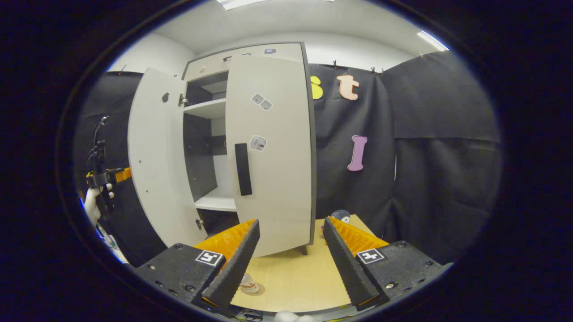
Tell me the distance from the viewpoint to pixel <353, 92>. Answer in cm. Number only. 93.6
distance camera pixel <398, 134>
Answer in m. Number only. 0.894
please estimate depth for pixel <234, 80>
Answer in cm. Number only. 34.8
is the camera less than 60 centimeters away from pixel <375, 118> No.
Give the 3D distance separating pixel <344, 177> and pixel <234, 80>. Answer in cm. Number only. 103.9
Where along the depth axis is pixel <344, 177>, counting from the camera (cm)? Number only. 107.6
